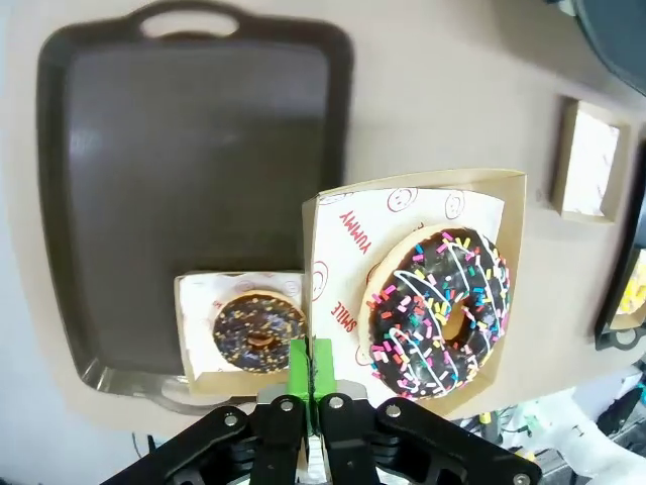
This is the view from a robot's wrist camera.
Between pixel [597, 403] and the chocolate donut at pixel [258, 331], the one closer to the camera is the chocolate donut at pixel [258, 331].
The depth at the purple-dark sprinkled donut at pixel [442, 309] is 0.157 meters.
The distance between the lens and the cardboard box at pixel [333, 253] is 0.146 meters.
The cardboard box at pixel [333, 253] and pixel [597, 403] sit about 2.236 meters from each other.
Out of pixel [43, 39] and pixel [483, 204], the one further from the camera is pixel [43, 39].
Ranking pixel [447, 33] and pixel [480, 275] by depth, the farther comes out as pixel [447, 33].
